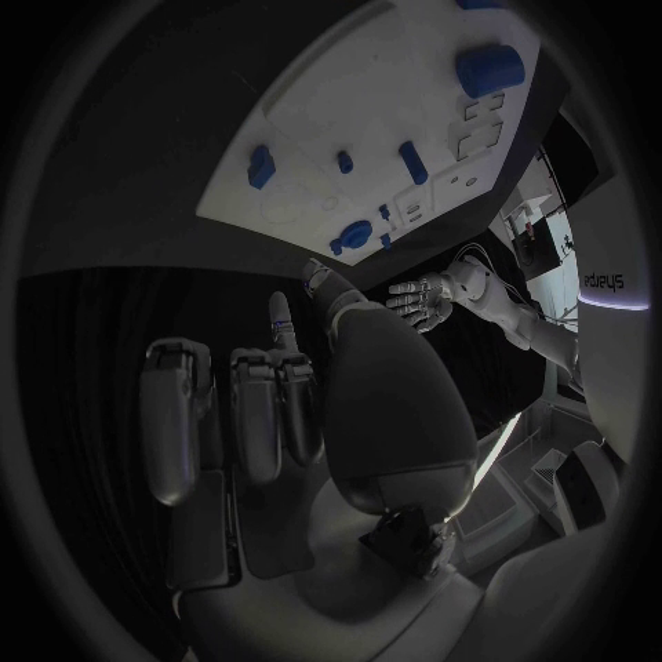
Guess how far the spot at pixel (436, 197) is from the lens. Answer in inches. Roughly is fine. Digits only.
10
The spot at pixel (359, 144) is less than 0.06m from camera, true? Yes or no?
no
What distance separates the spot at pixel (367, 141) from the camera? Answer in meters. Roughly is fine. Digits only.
0.13
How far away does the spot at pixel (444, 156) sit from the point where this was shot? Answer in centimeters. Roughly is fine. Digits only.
18
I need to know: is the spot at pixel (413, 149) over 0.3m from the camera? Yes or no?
no
